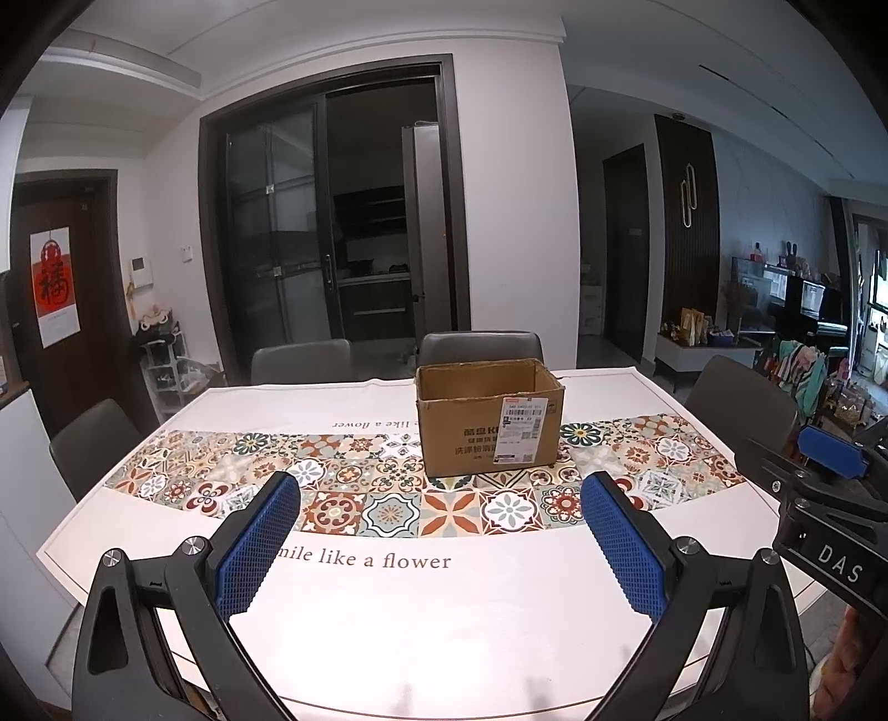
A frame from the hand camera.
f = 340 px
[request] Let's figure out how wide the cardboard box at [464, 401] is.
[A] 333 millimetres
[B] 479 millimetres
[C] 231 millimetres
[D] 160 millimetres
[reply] C
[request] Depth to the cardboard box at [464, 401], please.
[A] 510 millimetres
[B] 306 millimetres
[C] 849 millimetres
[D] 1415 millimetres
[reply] A
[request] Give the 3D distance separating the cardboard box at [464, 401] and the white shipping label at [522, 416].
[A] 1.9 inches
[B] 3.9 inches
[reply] B
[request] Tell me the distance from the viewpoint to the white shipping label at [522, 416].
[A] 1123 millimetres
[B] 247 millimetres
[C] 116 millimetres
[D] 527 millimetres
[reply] D
